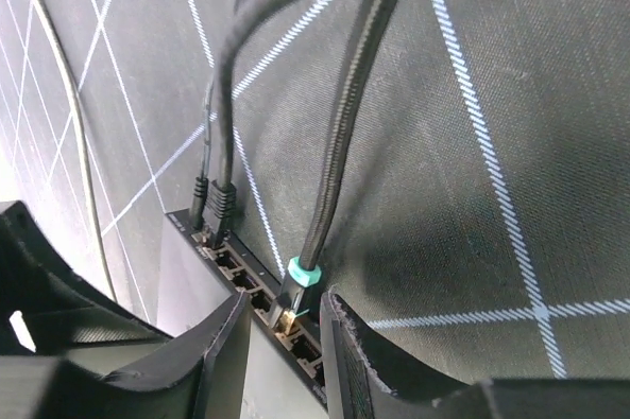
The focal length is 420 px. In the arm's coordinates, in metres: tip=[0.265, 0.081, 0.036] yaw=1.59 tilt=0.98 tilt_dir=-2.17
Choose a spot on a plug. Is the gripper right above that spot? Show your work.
Plug: pixel (295, 290)
Spot straight below the gripper: (305, 295)
Offset right in the image ≈ -0.005 m
Offset up in the image ≈ 0.001 m
Image right, in the arm's axes = (cos(yaw), sin(yaw)) = (cos(1.59), sin(1.59)) = (-0.019, 1.000)
Image up, in the arm's axes = (-sin(yaw), cos(yaw)) = (-1.000, -0.019)
Move = offset right · image right + offset up · image up = -0.005 · (-0.019, 1.000) + 0.001 · (-1.000, -0.019) = (-0.001, -0.005) m
Target = tip + move = (0.265, 0.081) + (-0.001, -0.005) = (0.264, 0.076) m
Length of the move = √((-0.001)² + (-0.005)²) = 0.005 m
Lined up (within 0.02 m)? 0.005 < 0.02, so yes
